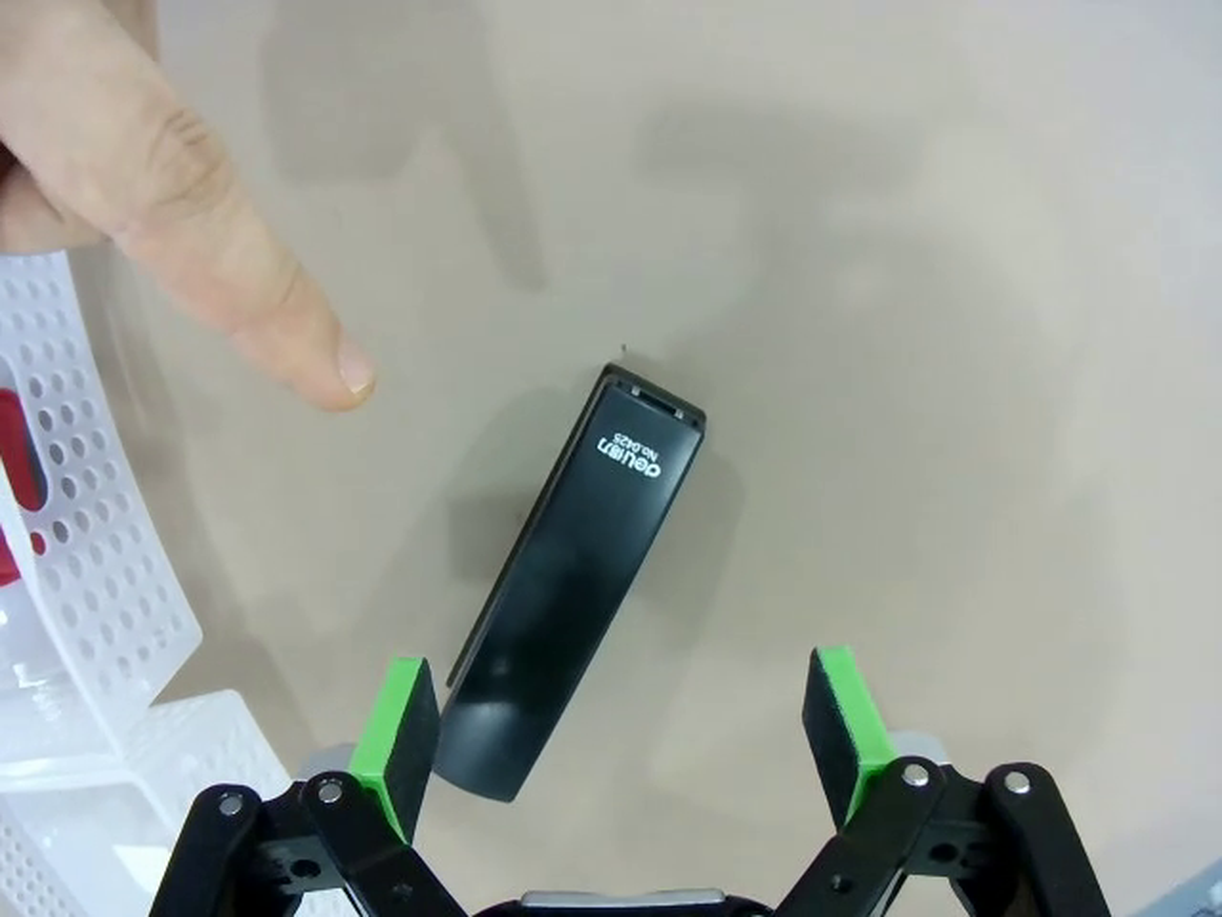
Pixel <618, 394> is 3.2 cm above the table.
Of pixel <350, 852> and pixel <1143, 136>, pixel <1143, 136> is lower.
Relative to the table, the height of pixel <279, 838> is 13.1 cm.
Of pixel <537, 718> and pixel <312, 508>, pixel <312, 508> is lower.
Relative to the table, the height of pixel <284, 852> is 13.1 cm.
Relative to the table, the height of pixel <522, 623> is 4.8 cm.
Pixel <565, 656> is 4.9 cm above the table.
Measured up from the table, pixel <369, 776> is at 11.7 cm.
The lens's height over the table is 19.7 cm.
